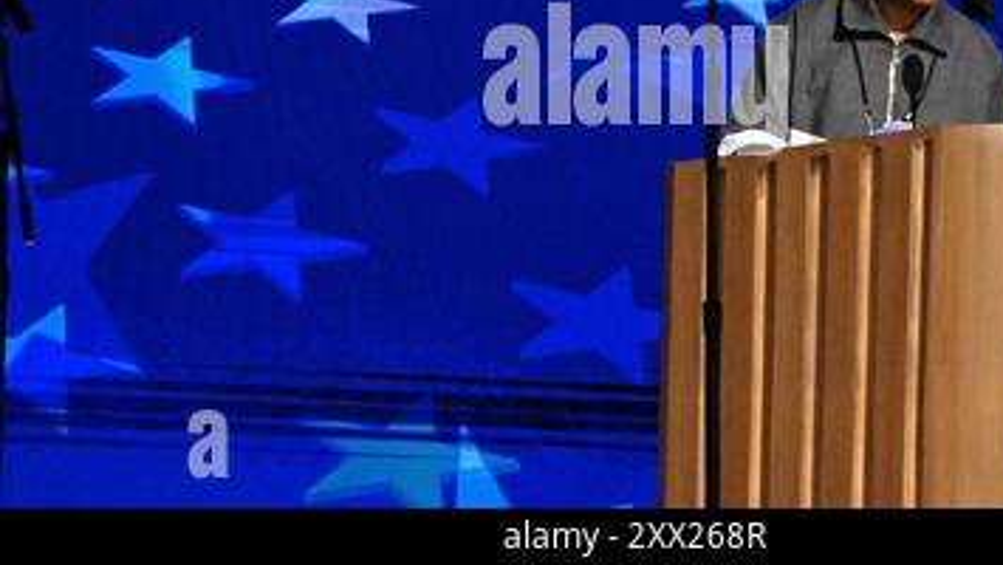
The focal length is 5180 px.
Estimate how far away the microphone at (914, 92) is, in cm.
1052.0
